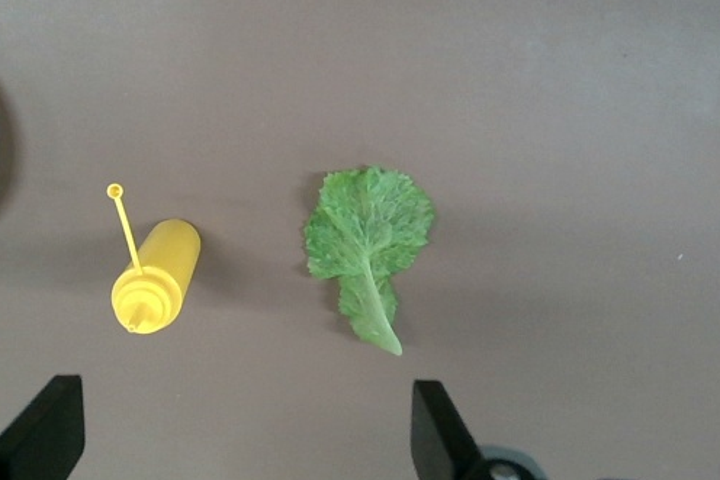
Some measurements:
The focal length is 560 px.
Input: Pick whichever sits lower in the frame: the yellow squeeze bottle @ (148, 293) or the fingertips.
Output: The fingertips are lower in the frame.
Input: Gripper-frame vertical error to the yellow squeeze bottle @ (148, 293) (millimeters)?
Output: In the gripper frame, the vertical correction needed to align with the yellow squeeze bottle @ (148, 293) is 33 millimeters down.
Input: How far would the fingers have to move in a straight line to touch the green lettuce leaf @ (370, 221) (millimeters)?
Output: The fingertips are 352 millimeters from the green lettuce leaf @ (370, 221).
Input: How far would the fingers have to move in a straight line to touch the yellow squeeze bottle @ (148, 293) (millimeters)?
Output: The fingertips are 219 millimeters from the yellow squeeze bottle @ (148, 293).
